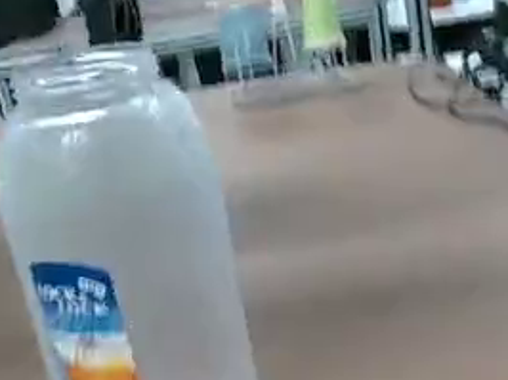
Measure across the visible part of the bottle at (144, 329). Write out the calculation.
Actual size ≈ 8.2 cm
Edges: (44, 355), (240, 306)
Size in pixels = √((240 − 44)² + (355 − 306)²) = 202 px
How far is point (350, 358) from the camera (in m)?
0.502
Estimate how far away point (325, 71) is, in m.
1.448
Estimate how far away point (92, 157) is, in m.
0.264
